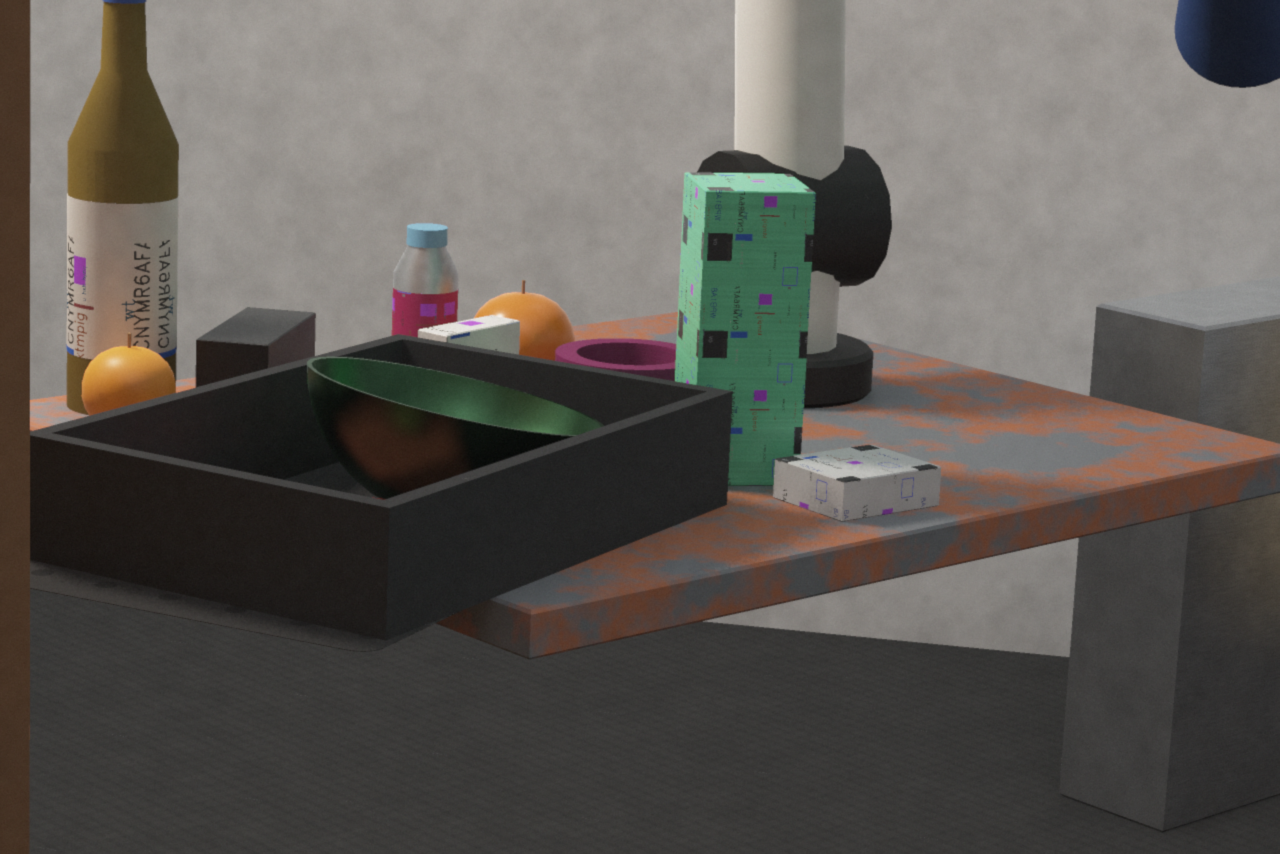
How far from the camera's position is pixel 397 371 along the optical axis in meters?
2.120

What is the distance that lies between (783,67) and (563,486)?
54.9 cm

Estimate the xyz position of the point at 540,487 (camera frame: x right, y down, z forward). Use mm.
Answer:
(-58, 35, 1920)

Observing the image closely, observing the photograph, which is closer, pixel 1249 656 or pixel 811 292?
pixel 811 292

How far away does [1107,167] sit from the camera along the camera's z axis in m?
4.370

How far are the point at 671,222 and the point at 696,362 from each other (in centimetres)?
236.1

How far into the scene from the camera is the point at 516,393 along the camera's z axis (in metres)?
2.127

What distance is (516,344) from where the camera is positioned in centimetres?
232.3

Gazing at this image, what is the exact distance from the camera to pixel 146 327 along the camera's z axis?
227.7 cm

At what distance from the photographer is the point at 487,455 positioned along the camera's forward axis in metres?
1.962

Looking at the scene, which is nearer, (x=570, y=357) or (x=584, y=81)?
(x=570, y=357)

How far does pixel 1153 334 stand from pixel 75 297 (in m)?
1.783

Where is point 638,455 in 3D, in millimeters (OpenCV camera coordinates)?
(-1, 17, 2014)

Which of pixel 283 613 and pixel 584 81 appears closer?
pixel 283 613

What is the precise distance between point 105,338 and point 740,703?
2094 mm

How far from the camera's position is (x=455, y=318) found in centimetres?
244.1

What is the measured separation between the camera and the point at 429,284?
95.20 inches
